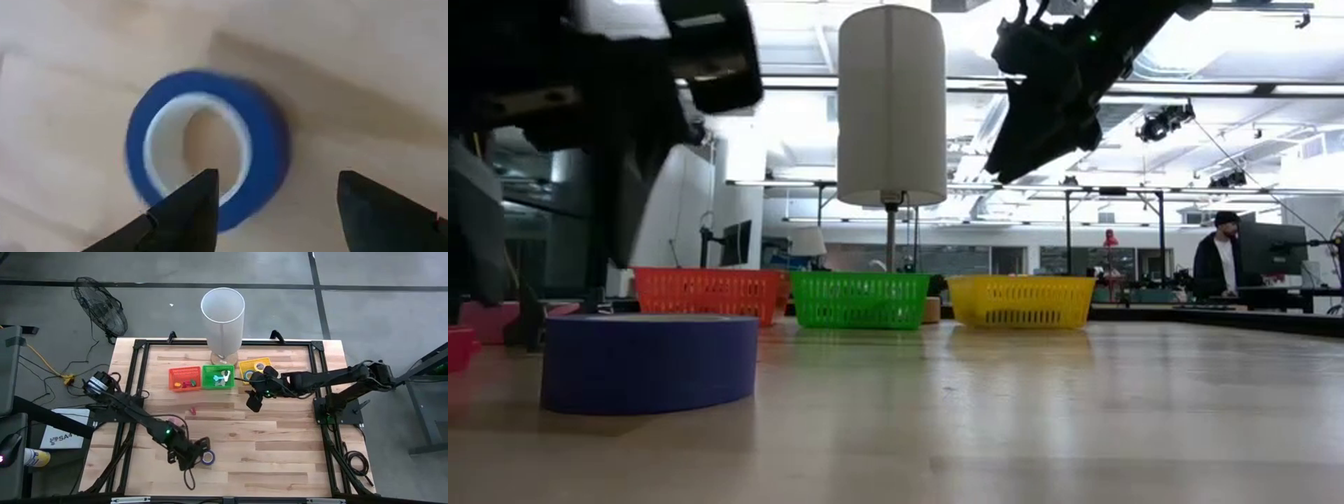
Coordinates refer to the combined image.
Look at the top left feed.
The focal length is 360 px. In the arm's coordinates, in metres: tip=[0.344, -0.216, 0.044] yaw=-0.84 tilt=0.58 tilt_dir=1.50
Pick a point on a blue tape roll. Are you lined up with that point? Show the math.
Blue tape roll: pixel (206, 146)
Spot straight below the gripper: (306, 185)
Error right in the image ≈ -0.041 m
Error up in the image ≈ 0.015 m
Image right, in the arm's axes = (cos(yaw), sin(yaw)) = (cos(-0.84), sin(-0.84)) = (0.667, -0.745)
Image up, in the arm's axes = (-sin(yaw), cos(yaw)) = (0.745, 0.667)
Move = error right × image right + error up × image up = -0.041 × (0.667, -0.745) + 0.015 × (0.745, 0.667) = (-0.016, 0.041) m
Goal = tip + move = (0.344, -0.216) + (-0.016, 0.041) = (0.328, -0.175) m
Length of the move = √((-0.016)² + 0.041²) = 0.044 m
Lined up (within 0.02 m)? 0.044 ≥ 0.02, so no
